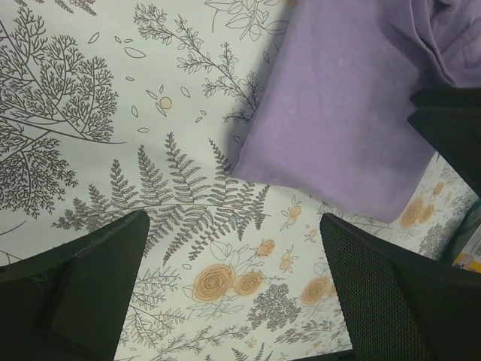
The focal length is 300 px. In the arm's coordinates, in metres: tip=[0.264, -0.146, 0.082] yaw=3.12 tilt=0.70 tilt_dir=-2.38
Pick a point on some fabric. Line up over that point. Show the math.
Fabric: at (331, 135)
Going straight down, the gripper lands at: (181, 174)
Error right in the picture ≈ 0.118 m
Error up in the picture ≈ 0.019 m
Picture right, in the arm's axes = (cos(yaw), sin(yaw)) = (cos(3.12), sin(3.12)) = (-1.000, 0.022)
Picture up, in the arm's axes = (-sin(yaw), cos(yaw)) = (-0.022, -1.000)
Move = error right × picture right + error up × picture up = 0.118 × (-1.000, 0.022) + 0.019 × (-0.022, -1.000) = (-0.118, -0.016) m
Goal = tip + move = (0.264, -0.146) + (-0.118, -0.016) = (0.146, -0.162) m
Length of the move = √((-0.118)² + (-0.016)²) = 0.119 m
Lined up already (within 0.02 m)? 0.119 ≥ 0.02, so no
